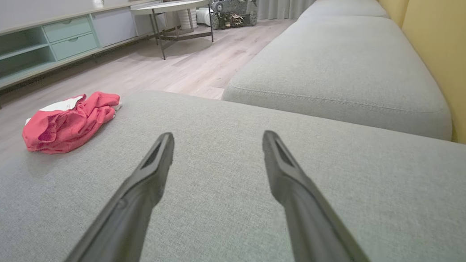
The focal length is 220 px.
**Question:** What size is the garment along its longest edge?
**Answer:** 20 cm.

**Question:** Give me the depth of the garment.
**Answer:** Around 39 cm.

